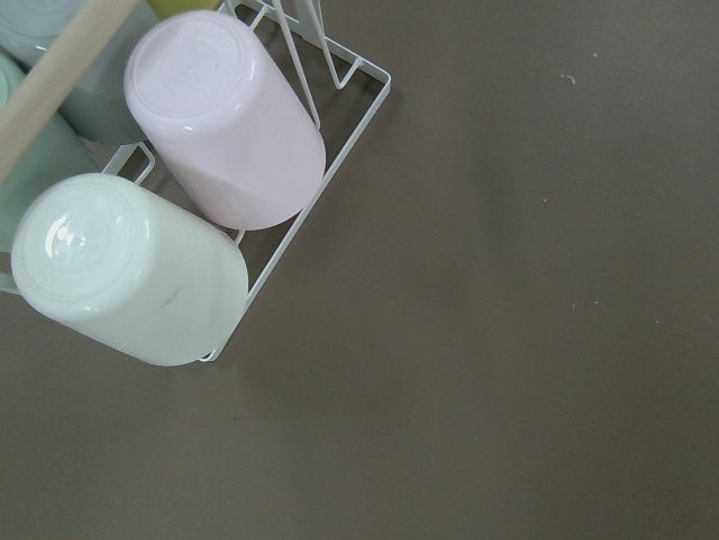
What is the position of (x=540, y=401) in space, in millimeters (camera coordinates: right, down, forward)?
(115, 81, 332)

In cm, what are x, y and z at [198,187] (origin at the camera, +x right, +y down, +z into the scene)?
(-7.1, -3.7, 22.8)

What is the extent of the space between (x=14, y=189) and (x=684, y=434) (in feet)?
1.277

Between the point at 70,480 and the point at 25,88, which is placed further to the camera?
the point at 70,480

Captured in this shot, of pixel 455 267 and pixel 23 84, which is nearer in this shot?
pixel 23 84

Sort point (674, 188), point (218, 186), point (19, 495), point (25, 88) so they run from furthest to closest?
1. point (674, 188)
2. point (19, 495)
3. point (218, 186)
4. point (25, 88)

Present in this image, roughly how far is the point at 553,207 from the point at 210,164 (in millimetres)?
235

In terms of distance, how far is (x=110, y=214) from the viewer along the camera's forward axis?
185 millimetres

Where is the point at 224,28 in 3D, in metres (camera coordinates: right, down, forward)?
(-0.052, -0.094, 0.200)

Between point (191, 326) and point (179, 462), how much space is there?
0.148m

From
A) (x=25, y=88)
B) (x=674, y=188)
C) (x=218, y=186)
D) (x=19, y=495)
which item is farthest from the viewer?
(x=674, y=188)

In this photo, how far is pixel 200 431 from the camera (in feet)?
1.078

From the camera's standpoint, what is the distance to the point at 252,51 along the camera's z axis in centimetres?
20.1

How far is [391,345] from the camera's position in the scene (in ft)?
1.106

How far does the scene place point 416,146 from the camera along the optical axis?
1.172ft

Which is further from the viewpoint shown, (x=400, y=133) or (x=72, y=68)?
(x=400, y=133)

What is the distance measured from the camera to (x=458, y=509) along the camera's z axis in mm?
322

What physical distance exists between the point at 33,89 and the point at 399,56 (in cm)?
25.0

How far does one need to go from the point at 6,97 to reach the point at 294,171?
114mm

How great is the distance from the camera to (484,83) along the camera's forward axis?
364 mm

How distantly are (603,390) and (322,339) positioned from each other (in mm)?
182

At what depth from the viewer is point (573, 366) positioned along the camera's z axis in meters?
0.335

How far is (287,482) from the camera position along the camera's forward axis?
1.064ft
